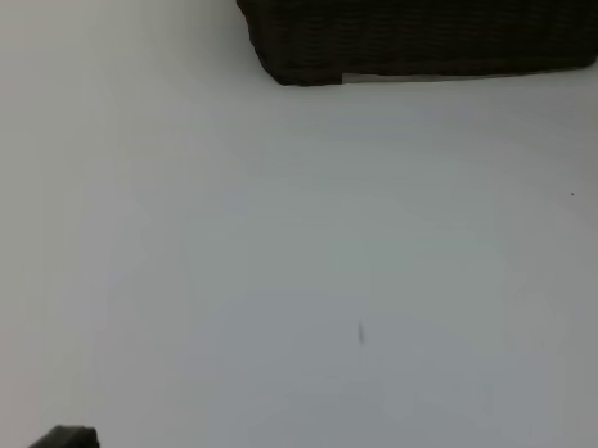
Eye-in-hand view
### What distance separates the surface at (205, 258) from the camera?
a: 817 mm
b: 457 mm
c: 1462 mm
b

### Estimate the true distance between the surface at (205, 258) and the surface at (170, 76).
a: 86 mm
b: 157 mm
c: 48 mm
b

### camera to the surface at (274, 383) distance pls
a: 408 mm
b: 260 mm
a

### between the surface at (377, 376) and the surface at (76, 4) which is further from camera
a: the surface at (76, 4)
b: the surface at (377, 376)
a

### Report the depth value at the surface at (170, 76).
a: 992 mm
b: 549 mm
b

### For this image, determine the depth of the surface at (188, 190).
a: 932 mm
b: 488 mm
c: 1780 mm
b

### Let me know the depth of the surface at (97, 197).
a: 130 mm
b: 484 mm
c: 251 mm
b

